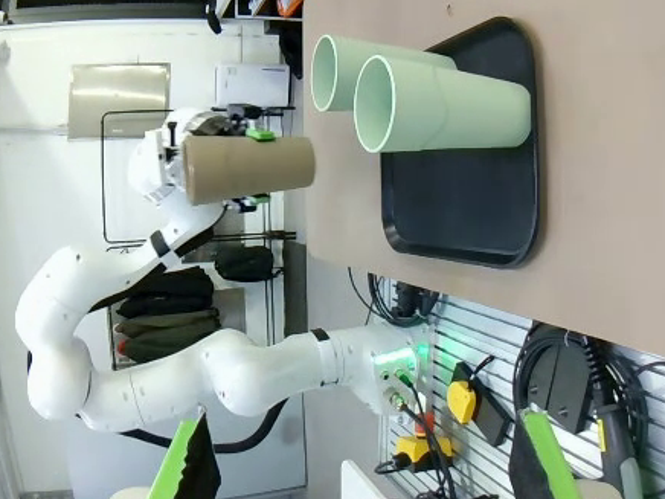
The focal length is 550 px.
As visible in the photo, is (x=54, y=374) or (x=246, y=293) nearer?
(x=54, y=374)

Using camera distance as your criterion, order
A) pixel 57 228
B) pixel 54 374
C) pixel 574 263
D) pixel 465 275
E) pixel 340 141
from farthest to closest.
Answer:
pixel 57 228
pixel 340 141
pixel 54 374
pixel 465 275
pixel 574 263

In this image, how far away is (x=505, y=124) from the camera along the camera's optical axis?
19.63 inches

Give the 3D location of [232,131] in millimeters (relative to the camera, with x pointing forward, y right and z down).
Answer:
(729, -134, -158)

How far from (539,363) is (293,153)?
1.408 ft

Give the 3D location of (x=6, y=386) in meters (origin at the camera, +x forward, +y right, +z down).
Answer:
(3.922, -2.686, 1.088)

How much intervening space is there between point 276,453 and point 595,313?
4196mm

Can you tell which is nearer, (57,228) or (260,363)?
(260,363)

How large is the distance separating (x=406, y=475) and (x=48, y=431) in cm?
402.2

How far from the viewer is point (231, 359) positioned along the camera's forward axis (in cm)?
93.7

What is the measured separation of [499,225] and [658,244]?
209mm

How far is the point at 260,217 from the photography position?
14.512 ft

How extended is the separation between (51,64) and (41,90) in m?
0.22

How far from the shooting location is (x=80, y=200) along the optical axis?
4030mm

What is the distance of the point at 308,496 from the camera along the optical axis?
14.470 feet

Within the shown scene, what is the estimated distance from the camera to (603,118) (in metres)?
0.43

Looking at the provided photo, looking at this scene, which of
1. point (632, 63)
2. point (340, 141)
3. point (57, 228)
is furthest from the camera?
point (57, 228)

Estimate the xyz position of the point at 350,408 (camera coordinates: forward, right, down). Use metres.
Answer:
(3.489, 0.111, 1.024)

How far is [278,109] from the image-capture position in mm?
4289

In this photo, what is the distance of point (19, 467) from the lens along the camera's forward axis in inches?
156.16

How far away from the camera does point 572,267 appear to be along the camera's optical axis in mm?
471

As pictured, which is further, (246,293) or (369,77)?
(246,293)

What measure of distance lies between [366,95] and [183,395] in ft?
2.17
